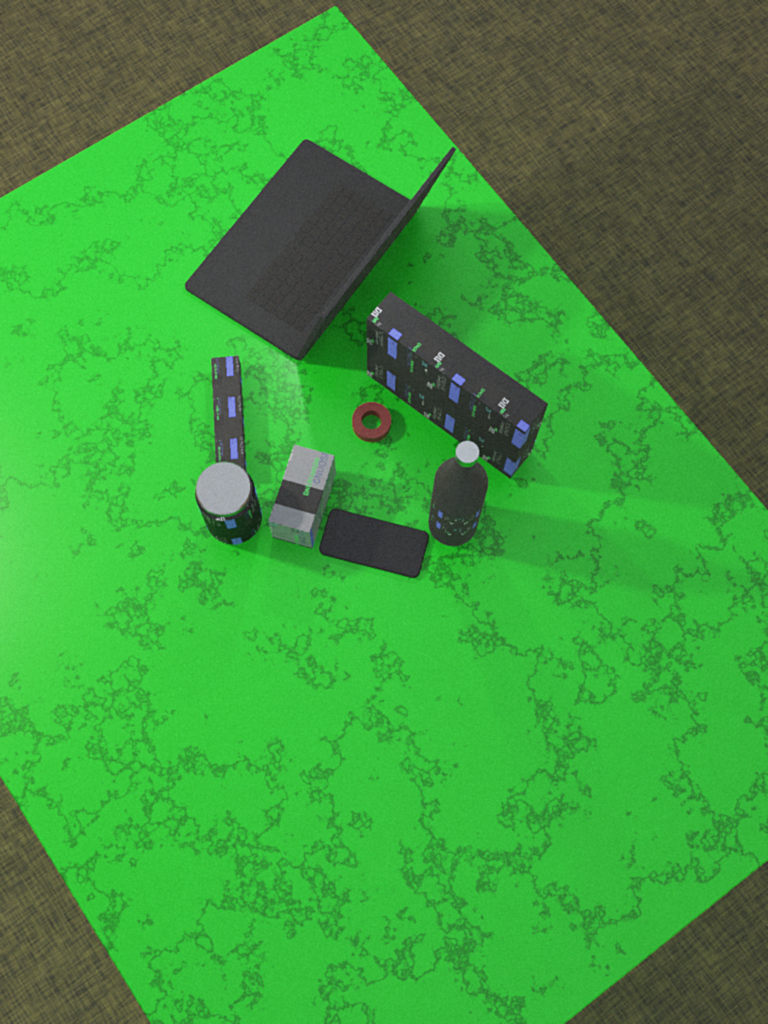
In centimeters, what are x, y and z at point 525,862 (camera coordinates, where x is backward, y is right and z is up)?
(-170.8, 19.9, -49.3)

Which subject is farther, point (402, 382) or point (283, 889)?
point (402, 382)

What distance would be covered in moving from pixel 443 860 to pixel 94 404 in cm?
88.0

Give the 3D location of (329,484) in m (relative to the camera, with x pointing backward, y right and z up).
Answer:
(-1.841, -0.083, 0.042)

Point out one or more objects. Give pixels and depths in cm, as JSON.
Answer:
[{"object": "jar", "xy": [228, 502], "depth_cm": 172.1}]

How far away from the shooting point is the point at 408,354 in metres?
1.760

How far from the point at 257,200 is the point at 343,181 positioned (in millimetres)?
148

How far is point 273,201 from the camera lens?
2026 millimetres

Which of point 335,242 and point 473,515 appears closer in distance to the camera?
point 473,515

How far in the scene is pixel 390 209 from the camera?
2.024m

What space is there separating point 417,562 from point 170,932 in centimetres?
63.1

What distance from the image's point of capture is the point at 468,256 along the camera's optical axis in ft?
6.597

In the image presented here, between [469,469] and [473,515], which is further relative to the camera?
[473,515]

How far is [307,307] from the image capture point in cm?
196.5

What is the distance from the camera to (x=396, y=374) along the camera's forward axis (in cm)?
185.4

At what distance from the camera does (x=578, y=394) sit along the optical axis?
193.4cm

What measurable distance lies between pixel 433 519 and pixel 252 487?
0.270 meters

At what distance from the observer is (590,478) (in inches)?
74.39
